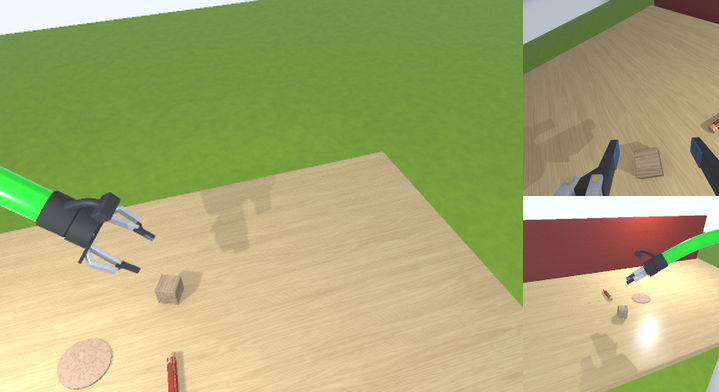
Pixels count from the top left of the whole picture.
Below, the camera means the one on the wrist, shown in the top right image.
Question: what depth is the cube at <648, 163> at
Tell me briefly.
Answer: Looks like 0.211 m.

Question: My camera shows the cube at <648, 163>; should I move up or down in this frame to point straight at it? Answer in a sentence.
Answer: It's down.

